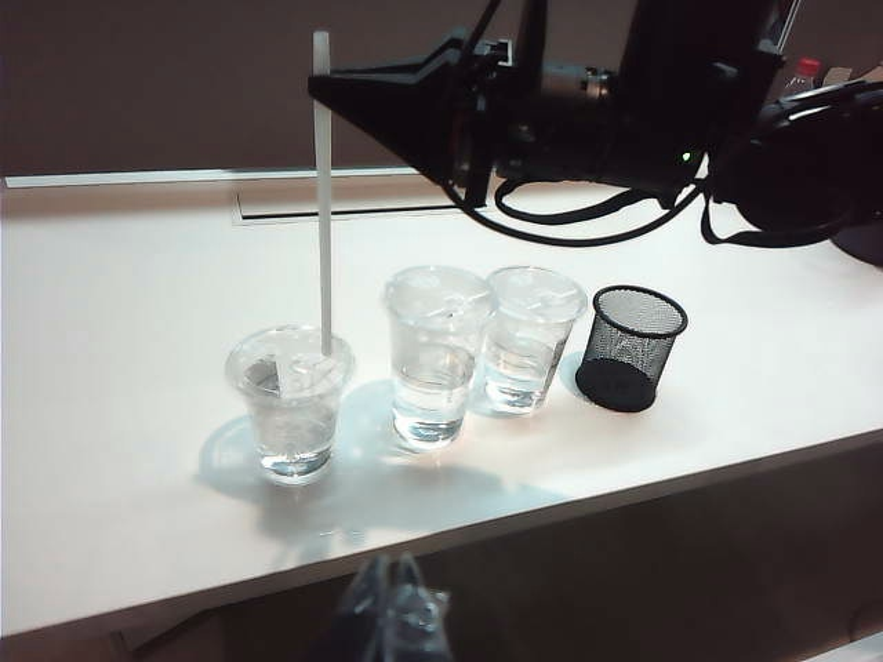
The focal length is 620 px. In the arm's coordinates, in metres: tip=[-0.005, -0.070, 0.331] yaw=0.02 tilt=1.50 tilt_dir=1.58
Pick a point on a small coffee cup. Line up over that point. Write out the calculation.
Small coffee cup: at (290, 402)
Going straight down, the gripper lands: below the image
Gap right in the image ≈ -0.096 m
Gap up in the image ≈ 0.296 m
Image right, in the arm's axes = (cos(yaw), sin(yaw)) = (cos(0.02), sin(0.02)) = (1.000, 0.020)
Image up, in the arm's axes = (-sin(yaw), cos(yaw)) = (-0.020, 1.000)
Move = gap right × image right + gap up × image up = -0.096 × (1.000, 0.020) + 0.296 × (-0.020, 1.000) = (-0.102, 0.294) m
Goal = tip + move = (-0.005, -0.070) + (-0.102, 0.294) = (-0.107, 0.224) m
Length of the move = √((-0.102)² + 0.294²) = 0.311 m
Lined up before the move (within 0.02 m)? 0.311 ≥ 0.02, so no
